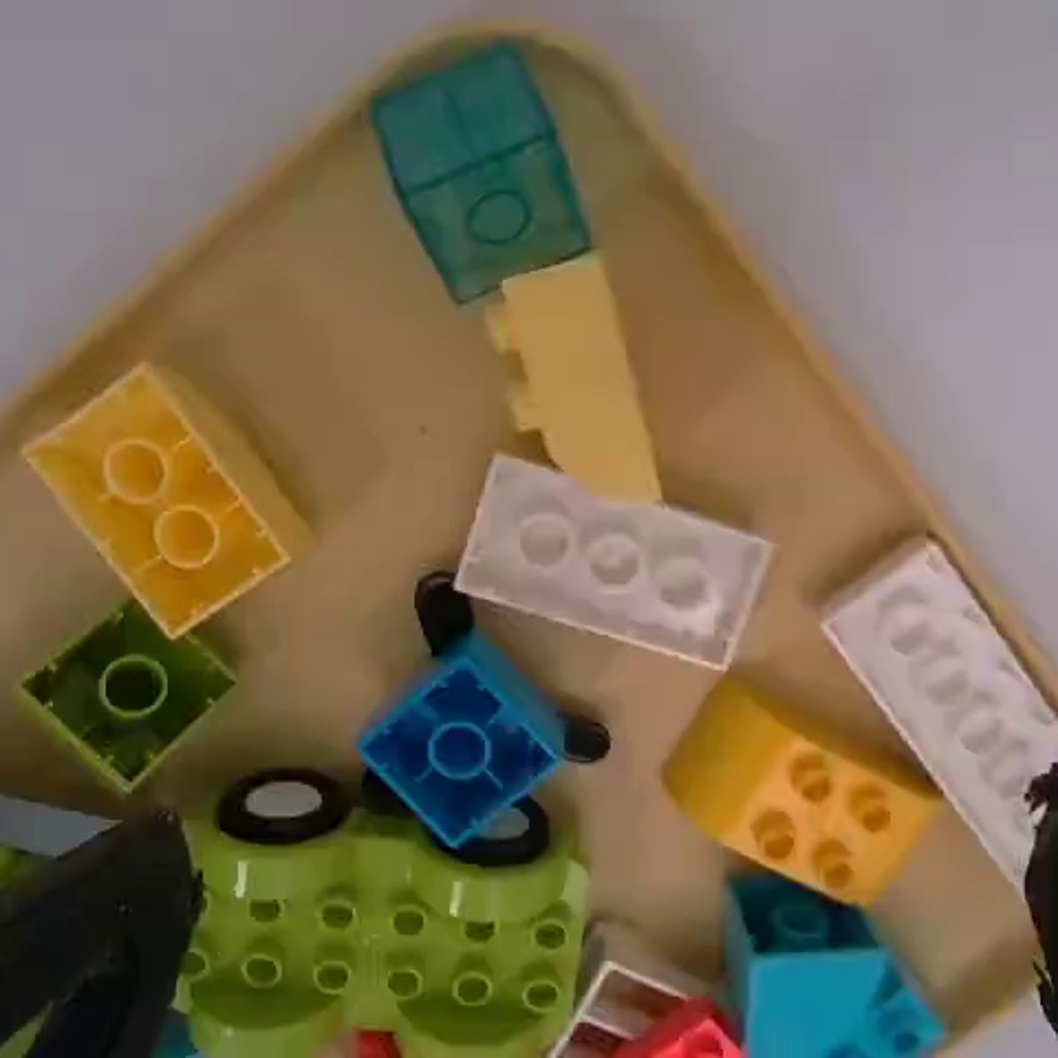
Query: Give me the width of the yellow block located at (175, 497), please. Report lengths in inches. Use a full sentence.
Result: The yellow block located at (175, 497) is roughly 1.9 inches across.
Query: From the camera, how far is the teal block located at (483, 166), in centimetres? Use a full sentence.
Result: The teal block located at (483, 166) has a depth from the camera of 16.2 centimetres.
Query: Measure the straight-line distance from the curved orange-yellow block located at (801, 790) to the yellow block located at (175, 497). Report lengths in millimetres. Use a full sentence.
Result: The 3D distance between the curved orange-yellow block located at (801, 790) and the yellow block located at (175, 497) comes to 151 millimetres.
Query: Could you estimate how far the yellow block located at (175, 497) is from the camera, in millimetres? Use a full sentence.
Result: The distance from the camera to the yellow block located at (175, 497) is 177 millimetres.
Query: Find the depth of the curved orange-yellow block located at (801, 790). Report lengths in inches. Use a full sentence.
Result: Seen from the camera, the curved orange-yellow block located at (801, 790) lies at a depth of 7.8 inches.
